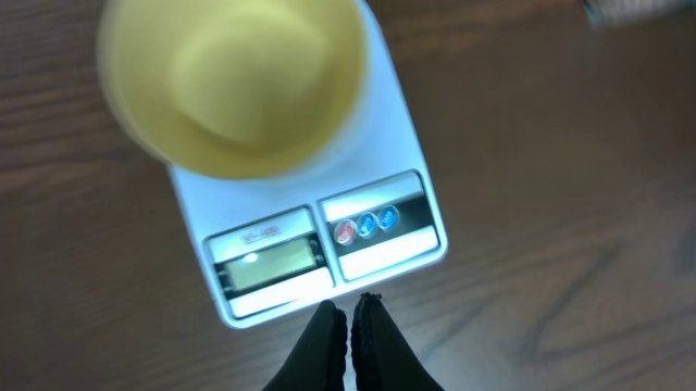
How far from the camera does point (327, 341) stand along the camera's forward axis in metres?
0.068

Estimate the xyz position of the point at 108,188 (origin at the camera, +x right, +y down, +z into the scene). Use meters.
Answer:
(-0.158, -0.005, 0.229)

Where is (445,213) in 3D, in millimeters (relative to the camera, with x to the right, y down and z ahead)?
(66, 12, 247)

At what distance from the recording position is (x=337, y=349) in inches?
2.88

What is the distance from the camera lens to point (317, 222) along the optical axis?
219mm

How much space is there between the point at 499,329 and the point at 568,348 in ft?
0.174

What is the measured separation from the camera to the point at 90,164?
0.750 ft

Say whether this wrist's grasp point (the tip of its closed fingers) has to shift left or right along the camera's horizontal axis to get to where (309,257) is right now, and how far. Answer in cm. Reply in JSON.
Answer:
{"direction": "left", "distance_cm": 2.5}

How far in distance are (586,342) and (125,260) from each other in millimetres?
322

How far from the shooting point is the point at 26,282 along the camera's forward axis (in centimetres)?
22.1

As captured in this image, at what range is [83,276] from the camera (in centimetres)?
22.4

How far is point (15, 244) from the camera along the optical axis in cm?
22.2

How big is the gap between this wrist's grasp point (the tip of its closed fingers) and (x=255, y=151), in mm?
126

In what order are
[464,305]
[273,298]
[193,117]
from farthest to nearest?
[464,305], [273,298], [193,117]

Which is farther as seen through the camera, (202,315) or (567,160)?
(567,160)

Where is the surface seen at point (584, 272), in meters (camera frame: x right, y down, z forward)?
(0.169, 0.055, 0.253)

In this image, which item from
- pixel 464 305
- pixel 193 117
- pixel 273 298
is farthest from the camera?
pixel 464 305

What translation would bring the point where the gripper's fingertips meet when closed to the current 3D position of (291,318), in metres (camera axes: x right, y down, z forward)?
(-0.038, 0.048, 0.138)

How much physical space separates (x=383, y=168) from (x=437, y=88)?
0.256 feet

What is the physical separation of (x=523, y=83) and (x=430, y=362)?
21.0cm

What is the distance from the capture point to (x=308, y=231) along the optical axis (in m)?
0.218

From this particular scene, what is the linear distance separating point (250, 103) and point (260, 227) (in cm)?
7.3

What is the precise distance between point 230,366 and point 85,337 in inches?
3.66

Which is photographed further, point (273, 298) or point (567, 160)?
point (567, 160)

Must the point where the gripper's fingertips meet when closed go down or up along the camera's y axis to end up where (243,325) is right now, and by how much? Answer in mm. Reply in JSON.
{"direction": "down", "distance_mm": 46}

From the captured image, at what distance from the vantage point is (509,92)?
0.838ft

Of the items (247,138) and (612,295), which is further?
(612,295)
